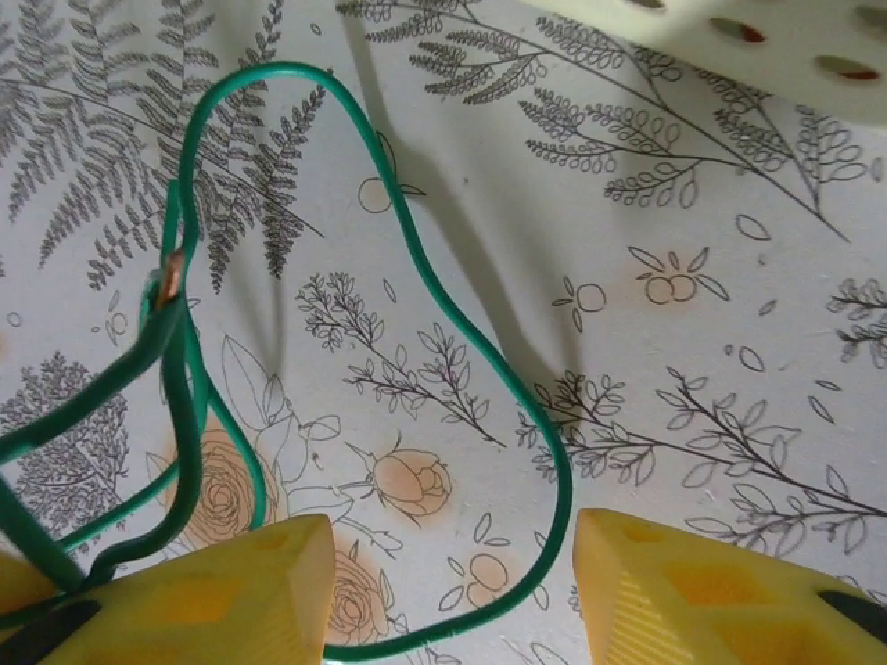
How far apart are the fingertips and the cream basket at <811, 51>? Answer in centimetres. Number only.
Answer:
8.9
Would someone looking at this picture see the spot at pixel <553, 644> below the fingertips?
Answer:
yes
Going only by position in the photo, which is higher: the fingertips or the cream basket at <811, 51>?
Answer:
the cream basket at <811, 51>
